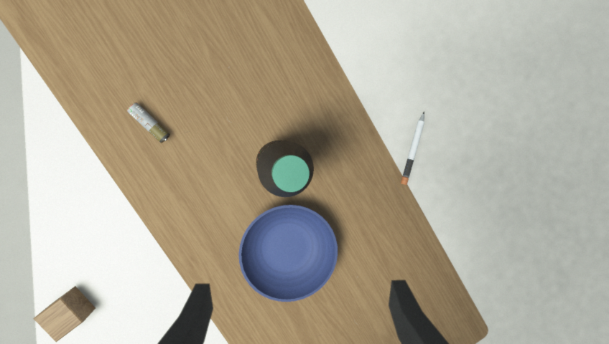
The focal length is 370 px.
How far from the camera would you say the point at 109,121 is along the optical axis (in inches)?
16.46

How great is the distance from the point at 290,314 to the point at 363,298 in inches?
3.74

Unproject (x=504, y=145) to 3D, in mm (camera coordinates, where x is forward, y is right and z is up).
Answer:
(490, 262, 34)

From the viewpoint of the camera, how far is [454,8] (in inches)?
18.24

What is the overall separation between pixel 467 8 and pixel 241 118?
313 millimetres

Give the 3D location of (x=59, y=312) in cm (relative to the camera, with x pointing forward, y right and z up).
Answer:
(39.6, -25.9, -14.9)

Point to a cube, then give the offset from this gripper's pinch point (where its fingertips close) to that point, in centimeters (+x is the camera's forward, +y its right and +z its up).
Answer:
(64, 314), offset (23.9, -25.3, -10.0)

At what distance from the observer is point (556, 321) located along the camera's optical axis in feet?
1.722

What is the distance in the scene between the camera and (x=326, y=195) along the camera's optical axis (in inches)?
18.15

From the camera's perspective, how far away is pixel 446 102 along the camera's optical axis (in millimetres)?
473

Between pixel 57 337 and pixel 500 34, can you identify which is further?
pixel 500 34

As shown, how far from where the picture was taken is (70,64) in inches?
16.03

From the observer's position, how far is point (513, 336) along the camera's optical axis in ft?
1.697

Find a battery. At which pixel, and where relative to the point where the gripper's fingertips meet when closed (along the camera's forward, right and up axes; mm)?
(149, 122), offset (253, -170, 106)

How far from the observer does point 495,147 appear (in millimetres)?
488

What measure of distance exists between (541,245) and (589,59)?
0.257 m

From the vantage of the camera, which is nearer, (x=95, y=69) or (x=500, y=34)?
(x=95, y=69)

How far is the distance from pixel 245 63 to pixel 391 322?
37.7cm

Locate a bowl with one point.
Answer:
[288, 253]

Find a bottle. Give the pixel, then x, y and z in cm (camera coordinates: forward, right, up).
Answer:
(284, 168), at (30.3, -1.6, 0.3)

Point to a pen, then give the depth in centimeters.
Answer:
[413, 150], 46.4 centimeters
